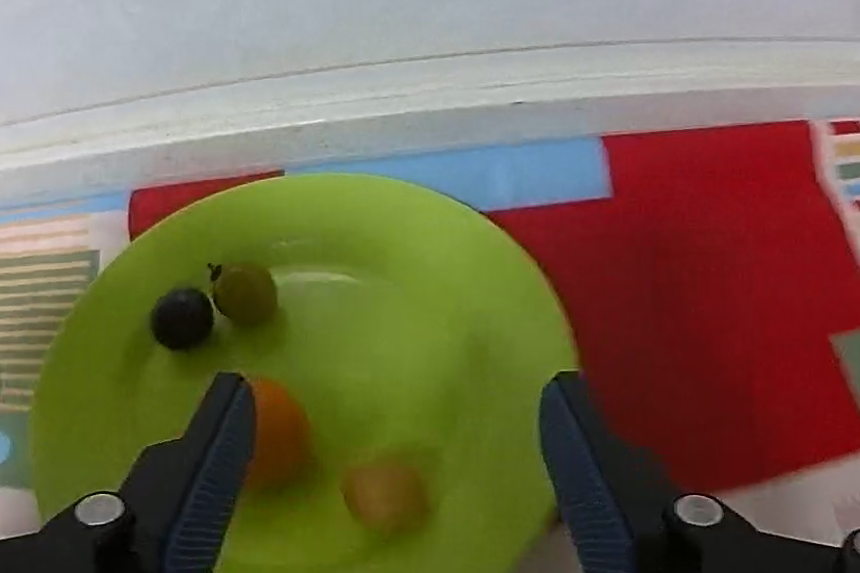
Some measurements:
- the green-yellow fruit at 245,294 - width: 0.026m
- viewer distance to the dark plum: 0.245m
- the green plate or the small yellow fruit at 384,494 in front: the small yellow fruit
